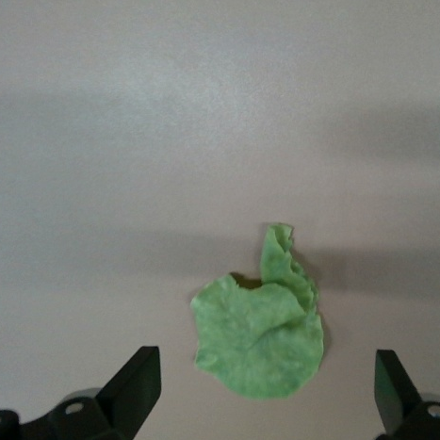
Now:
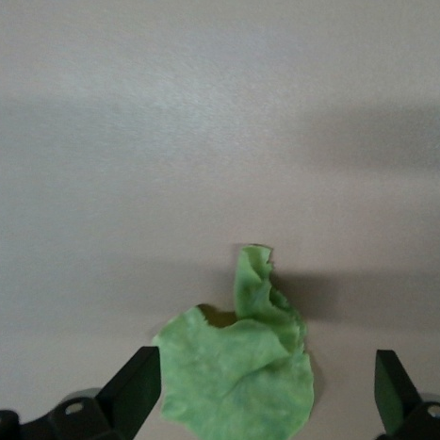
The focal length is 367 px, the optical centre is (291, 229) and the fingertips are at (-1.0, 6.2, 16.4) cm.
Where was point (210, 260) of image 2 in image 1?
[241, 235]
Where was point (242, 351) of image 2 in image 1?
[267, 310]
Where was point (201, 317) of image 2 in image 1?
[232, 282]
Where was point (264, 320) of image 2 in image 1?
[285, 284]
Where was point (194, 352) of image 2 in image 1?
[226, 311]
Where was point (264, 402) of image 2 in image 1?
[282, 355]
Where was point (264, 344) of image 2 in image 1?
[284, 304]
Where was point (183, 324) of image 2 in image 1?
[217, 288]
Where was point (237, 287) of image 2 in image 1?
[264, 258]
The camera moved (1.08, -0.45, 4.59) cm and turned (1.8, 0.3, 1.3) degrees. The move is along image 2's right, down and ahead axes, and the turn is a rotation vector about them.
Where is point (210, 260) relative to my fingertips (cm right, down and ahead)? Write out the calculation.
Same point in image 1: (241, 235)
Lens distortion: small
With the camera's turn undone = (241, 235) rotated by (-1.8, -0.3, -1.3) degrees = (239, 248)
Disparity in x = 239 - 210 = 29 px
Pixels from centre = 239 - 291 = -52 px
Depth = (focal length · move right - pixels from centre · move ahead) / disparity = (367 · 1.08 - (-52) · 4.59) / 29 = (396.36 - (-238.68)) / 29 = 635.04 / 29 = 21.9 cm
Right of the camera = (x - centre x) · depth / focal length = (210 - 291) · 21.9 / 367 = -4.8 cm
Down from the camera = (y - centre y) · depth / focal length = (260 - 229) · 21.9 / 367 = 1.8 cm
Offset = (right, down, depth) - fingertips = (-4.8, 1.8, 21.9) - (-1.0, 6.2, 16.4) = (-3.8, -4.4, 5.5) cm
Would closing now pinch that exact spot? no
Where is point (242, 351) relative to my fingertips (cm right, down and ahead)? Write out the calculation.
Same point in image 1: (267, 310)
Lens distortion: small
With the camera's turn undone = (267, 310) rotated by (-1.8, -0.3, -1.3) degrees = (267, 323)
Disparity in y = 323 - 351 = -28 px
Pixels from centre = 323 - 229 = 94 px
Depth = (focal length · move down - pixels from centre · move ahead) / disparity = (367 · (-0.45) - 94 · 4.59) / (-28) = (-165.15 - 431.46) / (-28) = -596.61 / (-28) = 21.3 cm
Right of the camera = (x - centre x) · depth / focal length = (242 - 291) · 21.3 / 367 = -2.8 cm
Down from the camera = (y - centre y) · depth / focal length = (351 - 229) · 21.3 / 367 = 7.1 cm
Offset = (right, down, depth) - fingertips = (-2.8, 7.1, 21.3) - (-1.0, 6.2, 16.4) = (-1.8, 0.9, 4.9) cm
Would closing now pinch that exact spot? no
